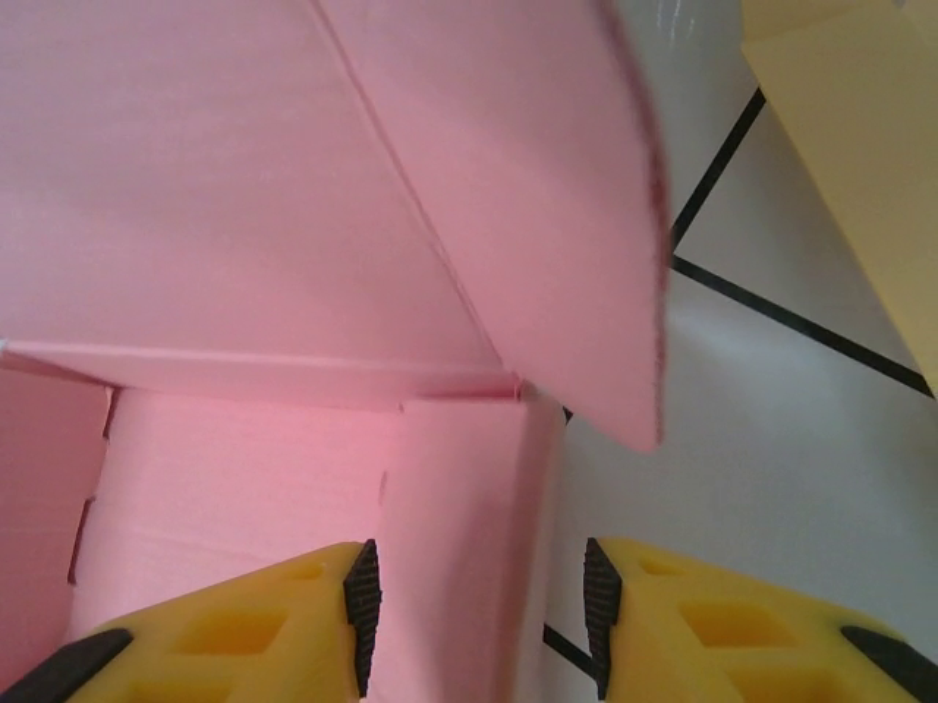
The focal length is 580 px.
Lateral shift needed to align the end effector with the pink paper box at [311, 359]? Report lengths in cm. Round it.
4 left

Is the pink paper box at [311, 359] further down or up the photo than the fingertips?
up

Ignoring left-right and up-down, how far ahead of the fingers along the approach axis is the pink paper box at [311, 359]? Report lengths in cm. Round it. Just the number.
4

